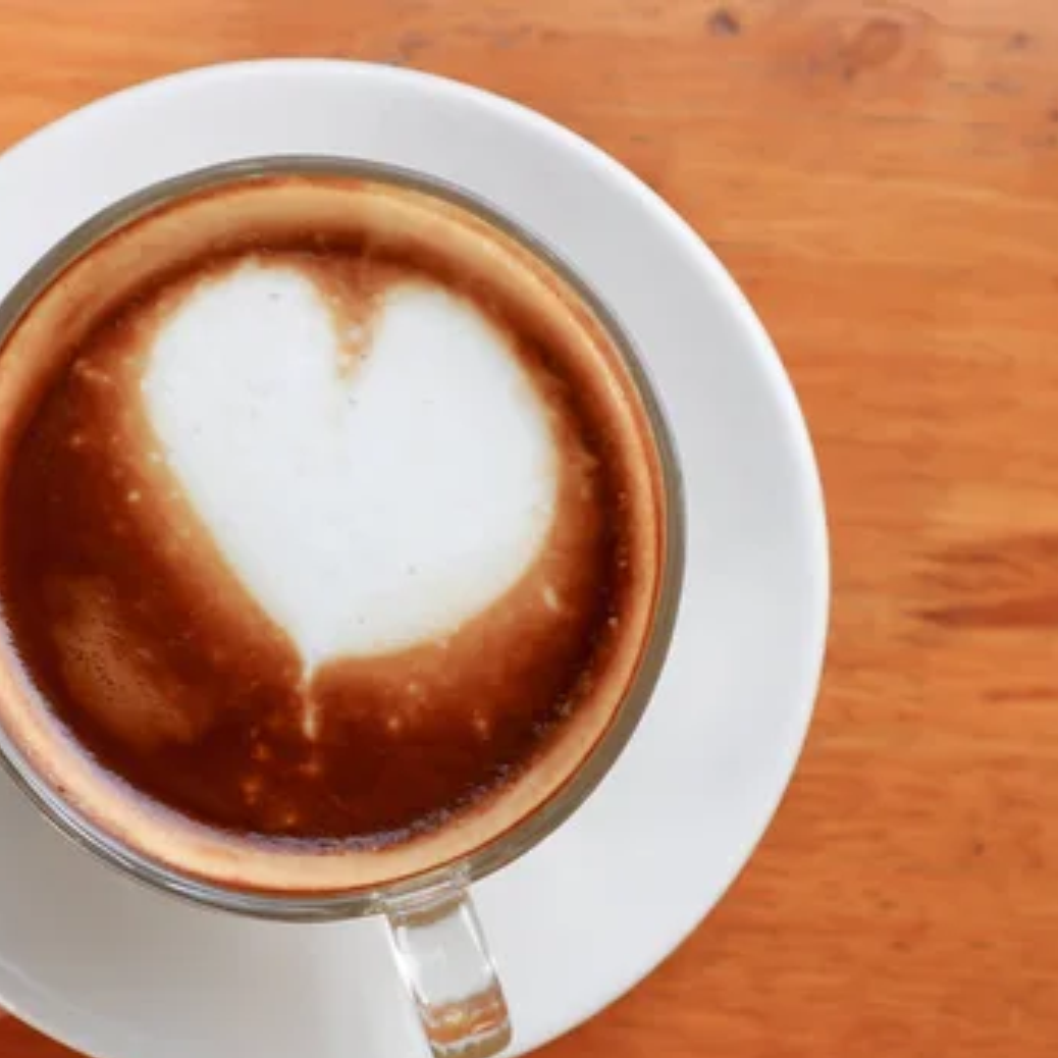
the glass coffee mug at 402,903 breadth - 97 millimetres
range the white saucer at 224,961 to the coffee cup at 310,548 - 65 millimetres
